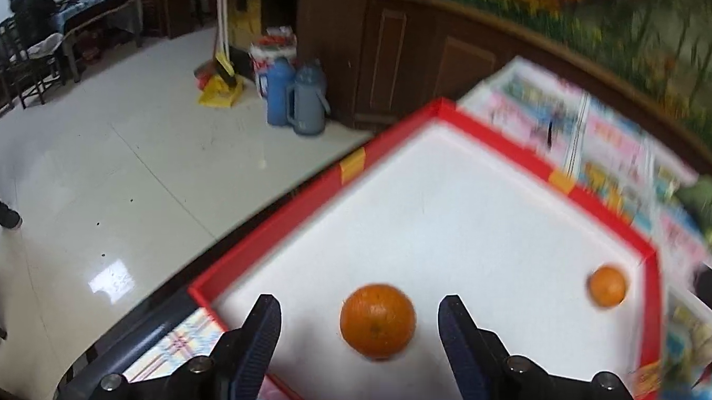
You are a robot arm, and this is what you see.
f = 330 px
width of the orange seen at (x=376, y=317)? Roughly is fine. 34 mm
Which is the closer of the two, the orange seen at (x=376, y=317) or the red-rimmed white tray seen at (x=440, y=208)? the orange
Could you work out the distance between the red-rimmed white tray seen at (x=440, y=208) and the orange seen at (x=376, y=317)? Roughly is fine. 114 mm
